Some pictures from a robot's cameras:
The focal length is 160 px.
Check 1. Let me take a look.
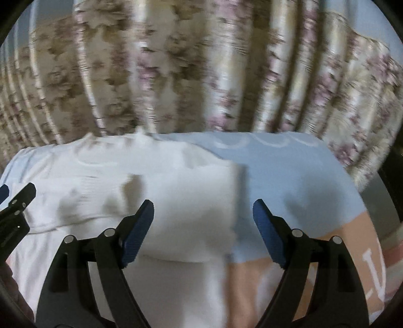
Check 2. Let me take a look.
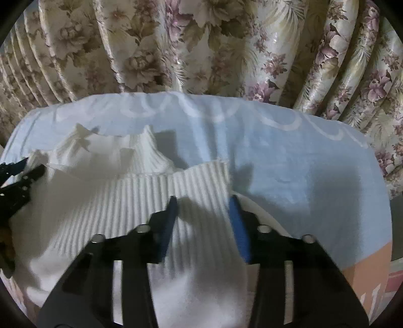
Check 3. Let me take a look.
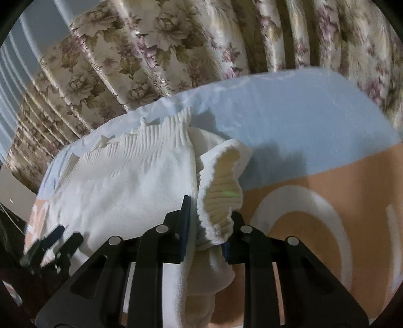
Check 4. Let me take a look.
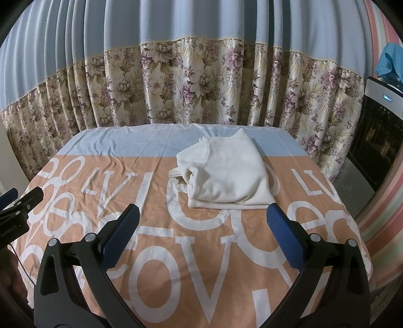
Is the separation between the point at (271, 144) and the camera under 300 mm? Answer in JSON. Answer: {"result": false}
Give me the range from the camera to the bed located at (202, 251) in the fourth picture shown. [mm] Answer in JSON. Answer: {"result_mm": 238}
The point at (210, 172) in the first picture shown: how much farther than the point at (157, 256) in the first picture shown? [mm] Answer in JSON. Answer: {"result_mm": 85}
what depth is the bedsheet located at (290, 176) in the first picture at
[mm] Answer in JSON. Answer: {"result_mm": 234}
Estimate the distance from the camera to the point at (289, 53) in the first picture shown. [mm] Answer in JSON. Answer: {"result_mm": 294}
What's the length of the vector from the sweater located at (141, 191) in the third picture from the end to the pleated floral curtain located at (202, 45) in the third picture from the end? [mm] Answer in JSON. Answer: {"result_mm": 319}
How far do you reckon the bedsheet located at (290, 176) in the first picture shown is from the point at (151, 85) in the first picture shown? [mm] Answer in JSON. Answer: {"result_mm": 376}
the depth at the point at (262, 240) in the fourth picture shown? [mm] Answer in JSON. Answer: {"result_mm": 251}
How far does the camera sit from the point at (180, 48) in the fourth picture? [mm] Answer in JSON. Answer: {"result_mm": 620}
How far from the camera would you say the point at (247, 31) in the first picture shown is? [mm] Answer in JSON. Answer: {"result_mm": 265}
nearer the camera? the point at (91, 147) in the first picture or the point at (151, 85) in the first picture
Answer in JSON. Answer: {"result": "point at (91, 147) in the first picture"}
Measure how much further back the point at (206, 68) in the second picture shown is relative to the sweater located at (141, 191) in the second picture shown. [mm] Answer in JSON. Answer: {"result_mm": 207}
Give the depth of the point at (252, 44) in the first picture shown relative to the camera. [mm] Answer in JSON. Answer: {"result_mm": 319}
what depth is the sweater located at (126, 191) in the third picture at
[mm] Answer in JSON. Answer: {"result_mm": 180}
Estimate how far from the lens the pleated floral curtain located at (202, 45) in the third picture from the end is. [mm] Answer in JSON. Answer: {"result_mm": 273}
